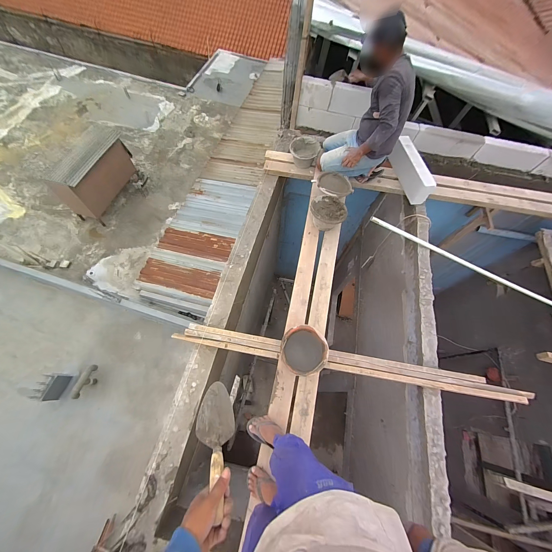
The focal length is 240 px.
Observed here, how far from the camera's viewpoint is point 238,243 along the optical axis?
5.811 ft

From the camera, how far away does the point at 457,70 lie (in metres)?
1.795

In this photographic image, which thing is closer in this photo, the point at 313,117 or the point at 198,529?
the point at 198,529

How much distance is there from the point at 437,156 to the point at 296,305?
200.0 centimetres

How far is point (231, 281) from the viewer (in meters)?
1.645

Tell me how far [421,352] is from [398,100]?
1.525 meters

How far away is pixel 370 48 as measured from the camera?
1.471m

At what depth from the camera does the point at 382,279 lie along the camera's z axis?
2325 mm

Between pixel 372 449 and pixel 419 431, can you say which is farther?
pixel 372 449

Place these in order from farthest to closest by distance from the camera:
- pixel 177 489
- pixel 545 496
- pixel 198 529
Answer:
pixel 545 496, pixel 177 489, pixel 198 529

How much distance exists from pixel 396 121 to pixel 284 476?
5.921 ft

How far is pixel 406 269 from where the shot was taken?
6.372ft

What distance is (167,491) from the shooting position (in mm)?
1159

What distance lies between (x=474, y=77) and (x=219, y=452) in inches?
109.86

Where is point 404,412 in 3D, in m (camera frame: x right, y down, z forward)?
(0.838, 0.894, 1.579)

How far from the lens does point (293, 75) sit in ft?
6.422

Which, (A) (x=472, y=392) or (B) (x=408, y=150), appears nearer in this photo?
(A) (x=472, y=392)

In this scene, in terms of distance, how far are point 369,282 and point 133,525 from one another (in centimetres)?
246.0

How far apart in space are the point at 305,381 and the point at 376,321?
1260 mm

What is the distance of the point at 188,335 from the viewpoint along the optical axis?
1421mm

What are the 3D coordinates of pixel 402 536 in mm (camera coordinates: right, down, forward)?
(226, 467, 433)

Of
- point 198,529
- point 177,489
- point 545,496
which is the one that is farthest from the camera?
point 545,496

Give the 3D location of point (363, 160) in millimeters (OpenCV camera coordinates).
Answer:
(645, -845, 1772)
